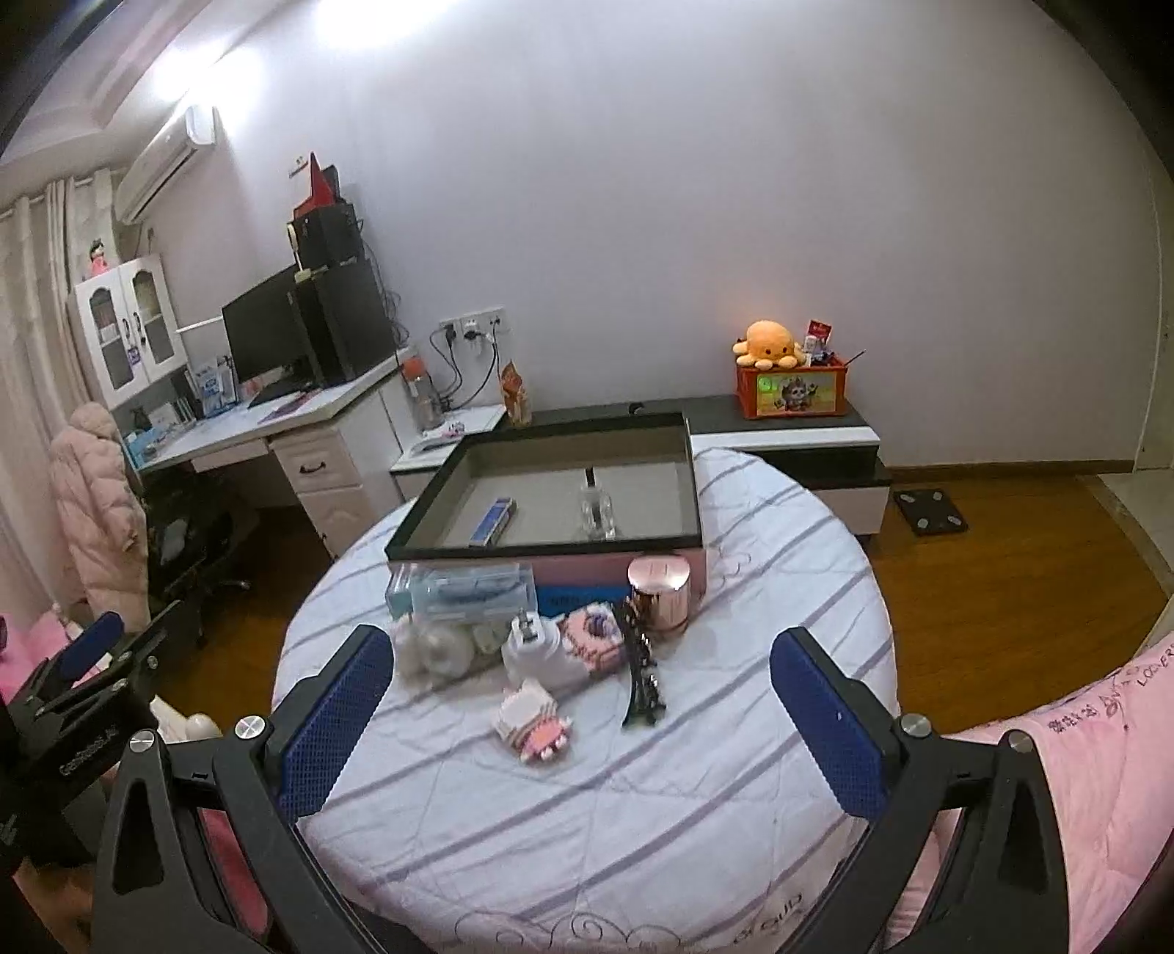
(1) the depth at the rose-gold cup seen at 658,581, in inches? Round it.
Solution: about 12 inches
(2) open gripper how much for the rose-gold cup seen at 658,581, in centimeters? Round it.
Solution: about 4 centimeters
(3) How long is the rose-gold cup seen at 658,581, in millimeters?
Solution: about 56 millimeters
